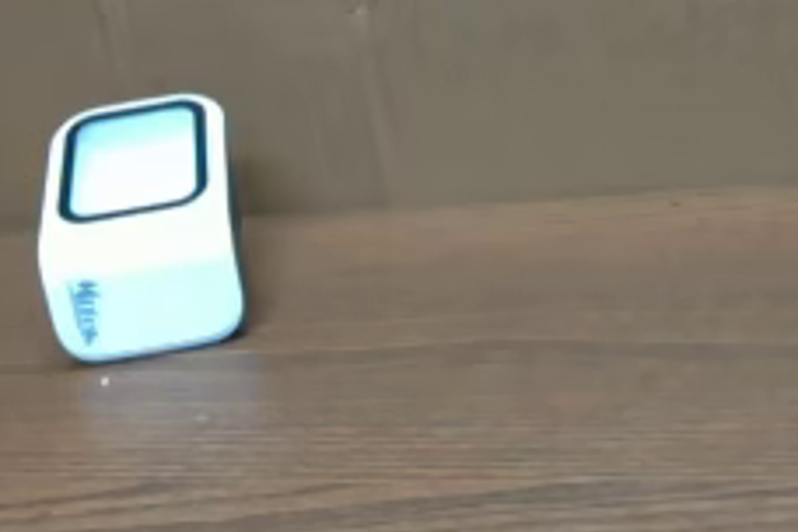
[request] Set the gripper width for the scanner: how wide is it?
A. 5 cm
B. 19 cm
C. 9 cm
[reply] C
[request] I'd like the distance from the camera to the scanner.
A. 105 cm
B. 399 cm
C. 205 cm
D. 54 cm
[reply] D
